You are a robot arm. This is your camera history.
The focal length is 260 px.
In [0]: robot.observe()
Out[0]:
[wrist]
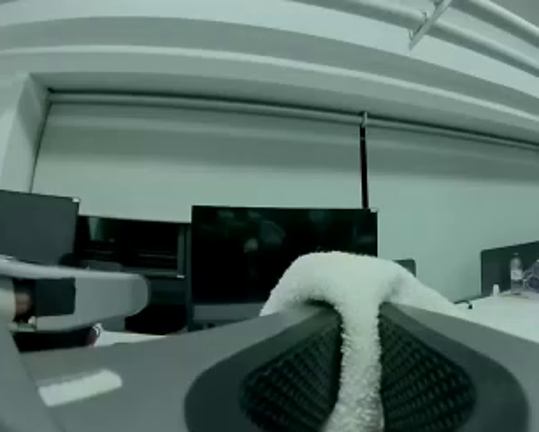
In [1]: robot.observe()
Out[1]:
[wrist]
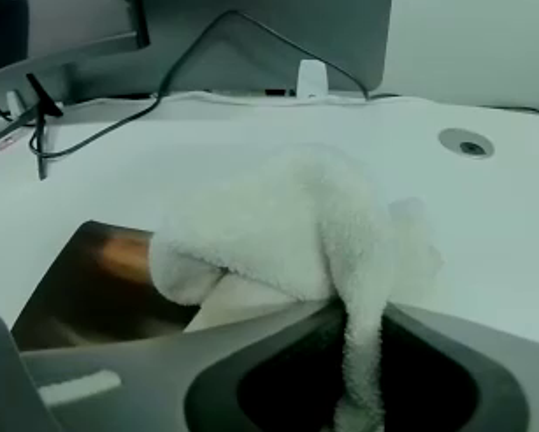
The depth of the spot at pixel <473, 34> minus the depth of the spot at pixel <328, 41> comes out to seven centimetres.
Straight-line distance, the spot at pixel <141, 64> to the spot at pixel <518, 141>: forty-nine centimetres.
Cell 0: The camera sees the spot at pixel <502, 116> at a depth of ninety-seven centimetres.
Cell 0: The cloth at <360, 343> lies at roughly ten centimetres from the camera.
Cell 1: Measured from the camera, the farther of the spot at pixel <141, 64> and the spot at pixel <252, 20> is the spot at pixel <141, 64>.
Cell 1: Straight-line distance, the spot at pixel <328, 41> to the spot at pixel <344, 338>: twenty-eight centimetres.
